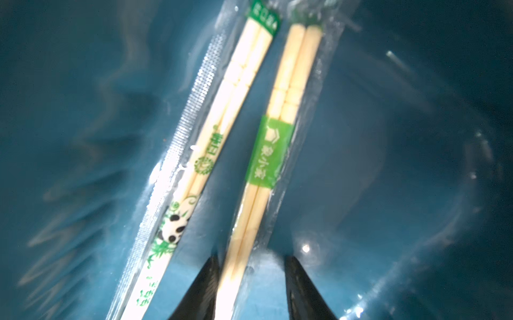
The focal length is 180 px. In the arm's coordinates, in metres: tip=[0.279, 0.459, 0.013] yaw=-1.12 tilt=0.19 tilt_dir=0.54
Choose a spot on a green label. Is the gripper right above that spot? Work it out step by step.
Green label: pixel (275, 131)
Going straight down, the gripper lands at: (251, 263)
Gap right in the image ≈ 0.009 m
Gap up in the image ≈ 0.066 m
Image right, in the arm's axes = (cos(yaw), sin(yaw)) = (cos(-1.12), sin(-1.12)) = (0.436, -0.900)
Image up, in the arm's axes = (-sin(yaw), cos(yaw)) = (0.900, 0.436)
Move = gap right × image right + gap up × image up = 0.009 × (0.436, -0.900) + 0.066 × (0.900, 0.436) = (0.063, 0.021) m
New position = tip + move = (0.279, 0.459) + (0.063, 0.021) = (0.342, 0.480) m
Distance to move = √(0.063² + 0.021²) = 0.066 m
Lined up (within 0.02 m)? 0.066 ≥ 0.02, so no
